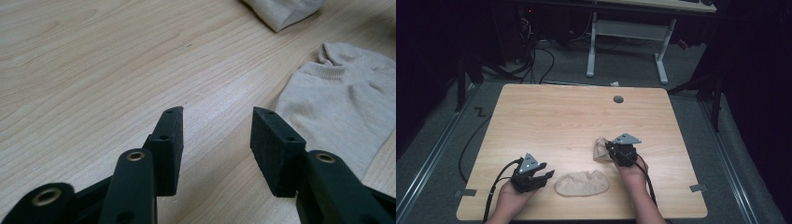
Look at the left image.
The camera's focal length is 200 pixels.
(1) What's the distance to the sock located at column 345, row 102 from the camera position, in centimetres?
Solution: Approximately 17.2 centimetres.
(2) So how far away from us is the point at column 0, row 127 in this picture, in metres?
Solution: I'd estimate 0.150 metres.
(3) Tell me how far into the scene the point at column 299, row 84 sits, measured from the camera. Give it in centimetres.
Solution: About 18.1 centimetres.
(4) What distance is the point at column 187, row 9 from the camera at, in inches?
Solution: Roughly 9.6 inches.
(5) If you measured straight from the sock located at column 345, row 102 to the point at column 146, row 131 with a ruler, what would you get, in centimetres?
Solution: Somewhere around 16.8 centimetres.
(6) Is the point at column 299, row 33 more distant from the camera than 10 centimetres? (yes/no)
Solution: Yes
